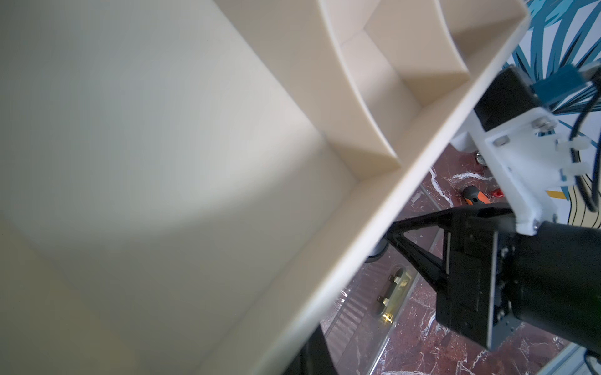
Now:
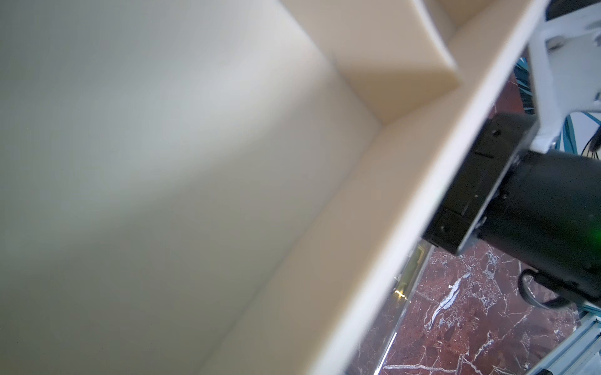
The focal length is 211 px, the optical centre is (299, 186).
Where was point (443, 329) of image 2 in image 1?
[440, 336]
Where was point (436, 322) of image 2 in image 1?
[432, 329]
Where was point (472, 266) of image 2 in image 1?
hidden
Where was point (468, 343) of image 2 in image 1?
[465, 350]
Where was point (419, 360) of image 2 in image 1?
[417, 366]
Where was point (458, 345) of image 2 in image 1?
[455, 352]
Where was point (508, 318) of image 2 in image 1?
hidden
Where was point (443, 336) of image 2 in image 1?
[440, 342]
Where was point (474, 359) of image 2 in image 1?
[473, 366]
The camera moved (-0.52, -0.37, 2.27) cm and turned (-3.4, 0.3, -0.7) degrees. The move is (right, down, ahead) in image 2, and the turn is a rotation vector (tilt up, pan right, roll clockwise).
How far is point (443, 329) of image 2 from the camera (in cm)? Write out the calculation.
Same point in image 1: (440, 336)
Lens distortion: small, but non-square pixels can throw off triangulation
Estimated depth ≈ 35.0 cm
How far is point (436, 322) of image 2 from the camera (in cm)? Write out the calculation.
Same point in image 1: (432, 329)
Lens distortion: small, but non-square pixels can throw off triangulation
Estimated depth ≈ 34.7 cm
